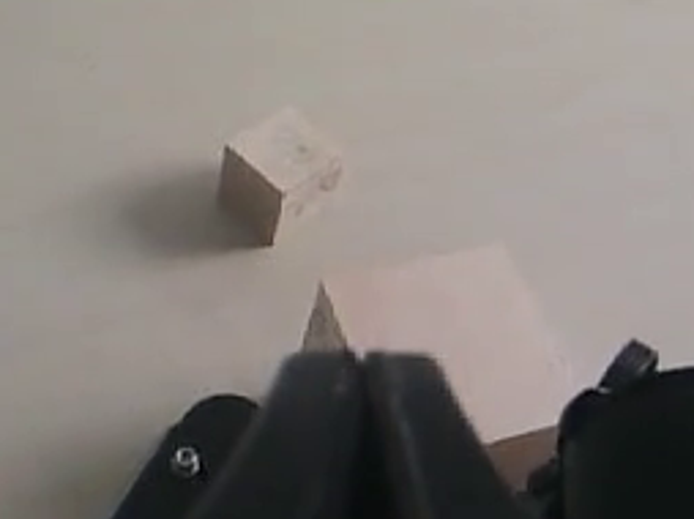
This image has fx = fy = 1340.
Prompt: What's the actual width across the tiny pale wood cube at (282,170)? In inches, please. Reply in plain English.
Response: The tiny pale wood cube at (282,170) is approximately 2.1 in in width.

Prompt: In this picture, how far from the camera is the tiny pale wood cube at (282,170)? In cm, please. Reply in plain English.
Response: The tiny pale wood cube at (282,170) lies at roughly 59.9 cm from the camera.

